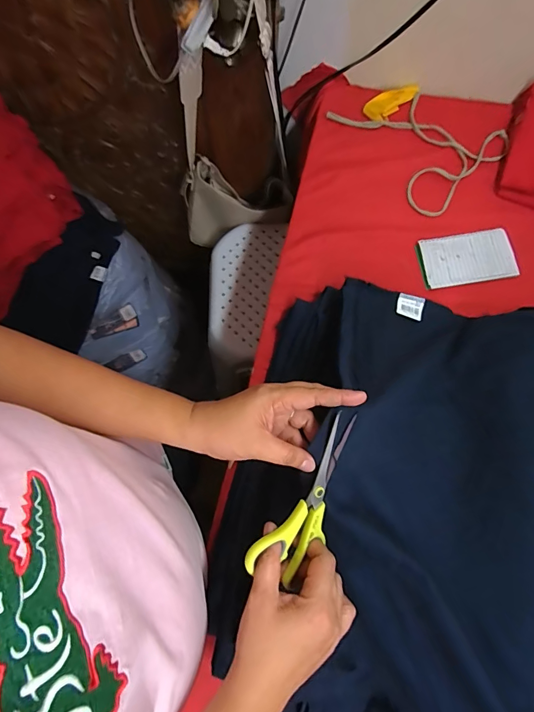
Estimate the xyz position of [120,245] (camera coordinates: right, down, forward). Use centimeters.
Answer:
(-36.0, -27.1, 95.0)

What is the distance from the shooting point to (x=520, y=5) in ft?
1.893

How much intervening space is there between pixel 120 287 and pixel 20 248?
0.230 meters

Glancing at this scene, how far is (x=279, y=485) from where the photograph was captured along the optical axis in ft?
1.780

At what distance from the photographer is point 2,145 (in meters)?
0.700

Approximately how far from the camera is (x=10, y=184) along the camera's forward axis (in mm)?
730

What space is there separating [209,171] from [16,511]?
2.618 feet

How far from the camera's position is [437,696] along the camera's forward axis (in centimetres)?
37.0

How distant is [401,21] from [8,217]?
774 millimetres

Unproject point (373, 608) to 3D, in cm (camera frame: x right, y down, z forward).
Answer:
(11.2, 26.6, 40.9)

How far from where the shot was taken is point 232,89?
733 millimetres

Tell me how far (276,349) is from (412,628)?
0.374 meters

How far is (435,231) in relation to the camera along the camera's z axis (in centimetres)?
63.3

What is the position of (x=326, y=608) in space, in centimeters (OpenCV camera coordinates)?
(5.2, 22.4, 34.3)

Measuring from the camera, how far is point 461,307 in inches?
23.49

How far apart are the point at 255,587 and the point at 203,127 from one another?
0.841m

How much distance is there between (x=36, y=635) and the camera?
0.200m

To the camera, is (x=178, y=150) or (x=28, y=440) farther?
(x=178, y=150)

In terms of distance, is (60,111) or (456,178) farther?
(60,111)

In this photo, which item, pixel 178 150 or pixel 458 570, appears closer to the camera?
pixel 458 570

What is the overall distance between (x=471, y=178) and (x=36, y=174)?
0.800 metres

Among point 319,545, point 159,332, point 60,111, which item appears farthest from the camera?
point 159,332

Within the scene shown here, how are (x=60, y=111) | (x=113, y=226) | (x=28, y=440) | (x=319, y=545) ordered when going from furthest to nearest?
1. (x=113, y=226)
2. (x=60, y=111)
3. (x=319, y=545)
4. (x=28, y=440)
